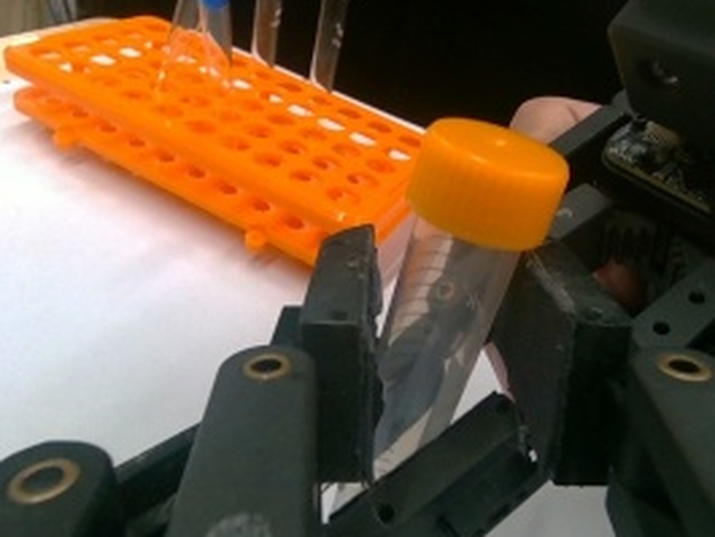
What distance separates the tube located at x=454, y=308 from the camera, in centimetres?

Somewhere near 8 cm.

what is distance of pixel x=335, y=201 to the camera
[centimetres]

Estimated at 30 cm.

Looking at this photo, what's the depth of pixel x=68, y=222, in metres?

I'd say 0.31 m.

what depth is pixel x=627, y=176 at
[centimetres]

That's 13 cm.

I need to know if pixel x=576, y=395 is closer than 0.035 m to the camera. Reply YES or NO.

NO.

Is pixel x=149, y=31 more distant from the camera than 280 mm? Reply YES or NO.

YES.

